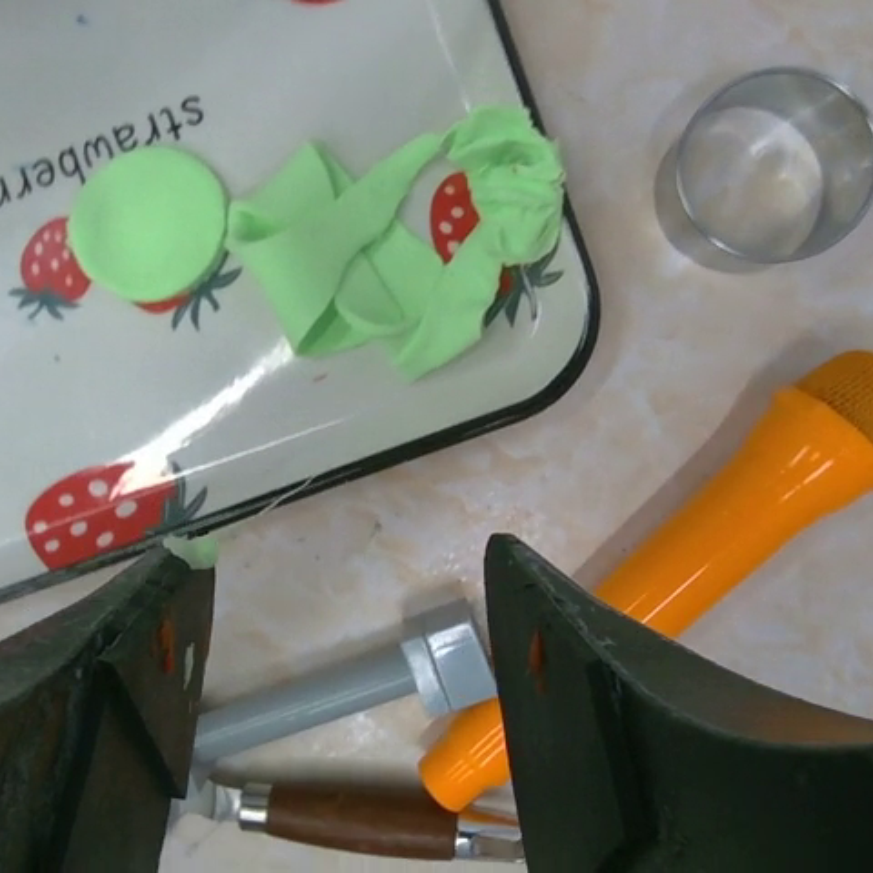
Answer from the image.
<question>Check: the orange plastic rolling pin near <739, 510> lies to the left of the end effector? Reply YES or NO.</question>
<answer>NO</answer>
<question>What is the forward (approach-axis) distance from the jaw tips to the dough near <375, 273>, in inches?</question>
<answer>about 6.8 in</answer>
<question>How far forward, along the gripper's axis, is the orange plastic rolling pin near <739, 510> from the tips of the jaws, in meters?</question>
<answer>about 0.085 m</answer>
